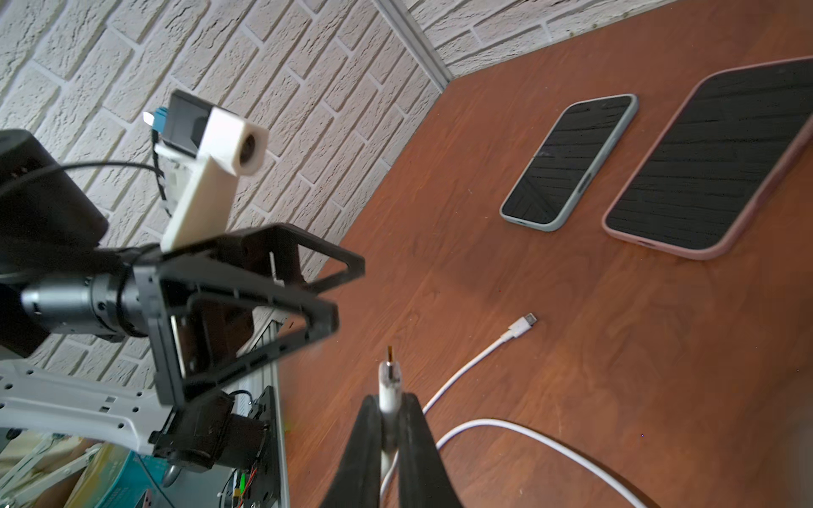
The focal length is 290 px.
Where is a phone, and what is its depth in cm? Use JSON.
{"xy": [546, 193], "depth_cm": 29.9}
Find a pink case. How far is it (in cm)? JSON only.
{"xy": [709, 252], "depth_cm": 18.5}
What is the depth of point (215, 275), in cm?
13.7
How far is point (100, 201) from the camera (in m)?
0.532
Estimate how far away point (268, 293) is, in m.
0.141
